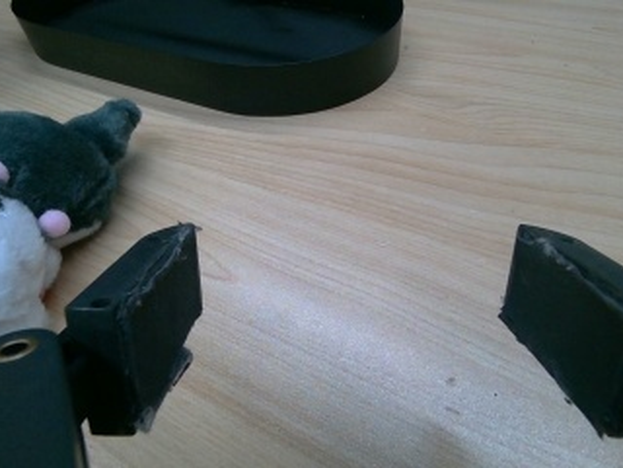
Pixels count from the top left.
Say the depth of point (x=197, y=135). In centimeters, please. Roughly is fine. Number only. 23
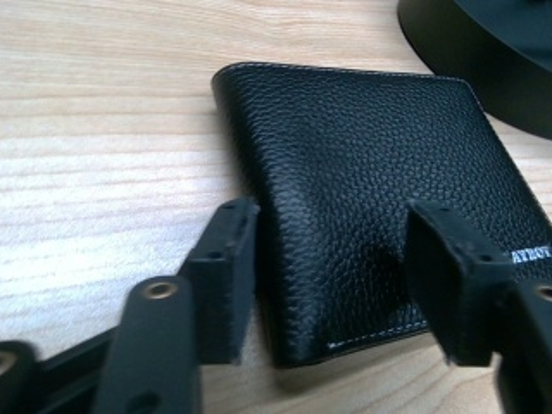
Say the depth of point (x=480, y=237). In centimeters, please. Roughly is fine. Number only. 7
